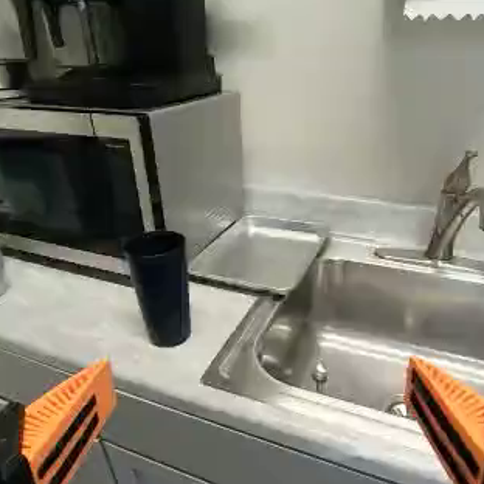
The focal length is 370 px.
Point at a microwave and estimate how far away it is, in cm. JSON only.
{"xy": [75, 182], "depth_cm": 65.3}
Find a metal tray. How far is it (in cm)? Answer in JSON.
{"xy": [264, 253], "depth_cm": 85.3}
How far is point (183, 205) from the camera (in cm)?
69.8
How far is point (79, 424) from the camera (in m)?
0.149
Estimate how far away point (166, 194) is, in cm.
63.7
